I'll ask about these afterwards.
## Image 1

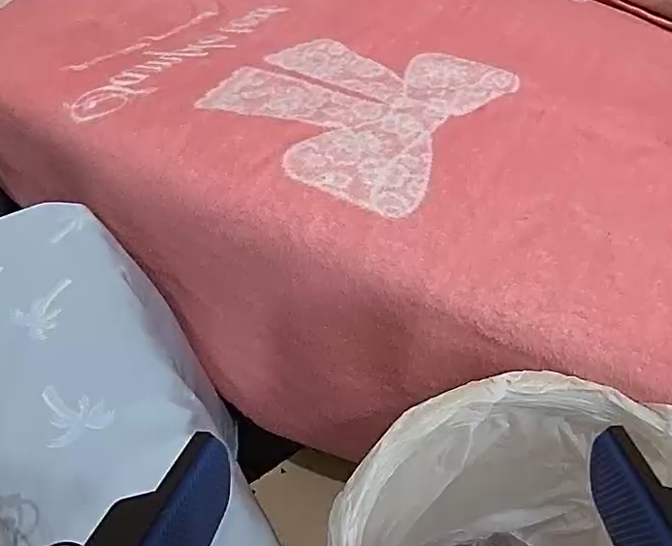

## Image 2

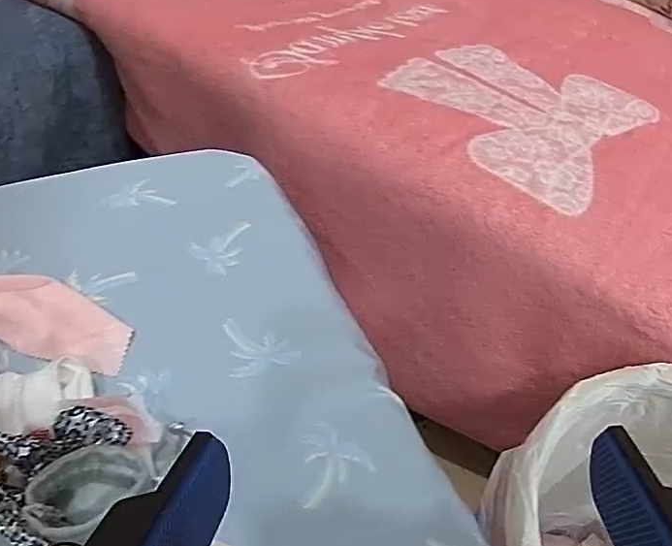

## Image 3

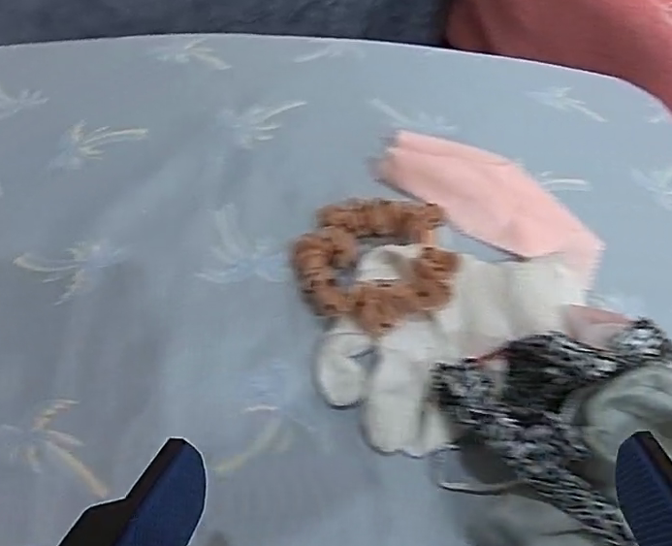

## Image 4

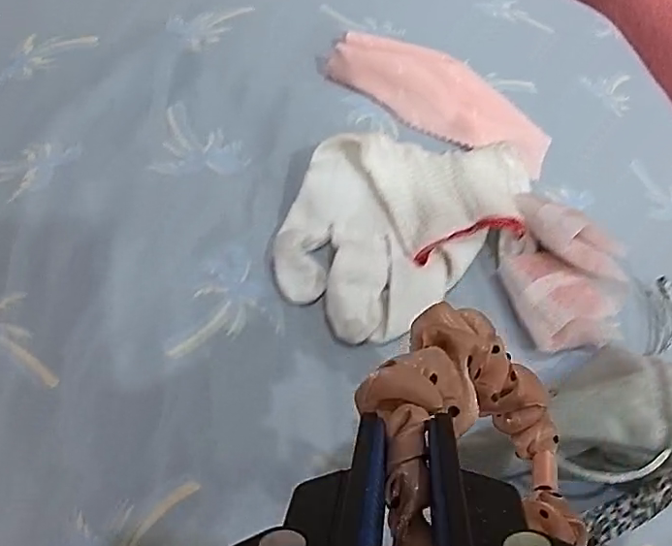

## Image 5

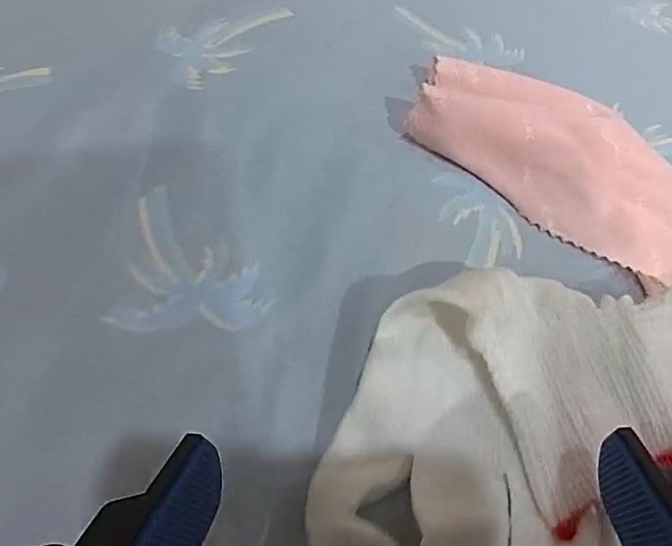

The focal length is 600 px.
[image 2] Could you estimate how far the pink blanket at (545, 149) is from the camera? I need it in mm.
466
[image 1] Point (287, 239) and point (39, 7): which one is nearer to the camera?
point (287, 239)
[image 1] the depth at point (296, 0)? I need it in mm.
661
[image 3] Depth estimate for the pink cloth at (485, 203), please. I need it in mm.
294
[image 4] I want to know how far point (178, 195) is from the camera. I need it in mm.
249
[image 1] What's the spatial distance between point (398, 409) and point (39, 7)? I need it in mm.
646
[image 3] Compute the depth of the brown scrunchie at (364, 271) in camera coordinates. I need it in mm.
260
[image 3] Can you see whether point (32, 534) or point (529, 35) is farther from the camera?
point (529, 35)
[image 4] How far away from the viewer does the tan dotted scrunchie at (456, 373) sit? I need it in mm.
127
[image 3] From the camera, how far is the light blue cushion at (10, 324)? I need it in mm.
237
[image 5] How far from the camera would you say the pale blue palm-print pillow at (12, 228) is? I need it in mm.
163
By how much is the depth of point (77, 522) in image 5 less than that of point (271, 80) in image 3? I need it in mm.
227
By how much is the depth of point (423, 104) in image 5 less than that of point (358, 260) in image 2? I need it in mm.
331
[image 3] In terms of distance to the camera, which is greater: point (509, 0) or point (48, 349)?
point (509, 0)
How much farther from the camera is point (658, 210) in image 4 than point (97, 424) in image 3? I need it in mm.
78
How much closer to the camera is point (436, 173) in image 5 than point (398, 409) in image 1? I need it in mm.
252
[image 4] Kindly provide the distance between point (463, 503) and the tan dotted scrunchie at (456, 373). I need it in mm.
43
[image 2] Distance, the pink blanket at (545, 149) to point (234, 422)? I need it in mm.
330
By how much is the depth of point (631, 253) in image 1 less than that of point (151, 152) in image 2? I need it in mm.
354
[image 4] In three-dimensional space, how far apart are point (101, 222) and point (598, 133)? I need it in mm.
272
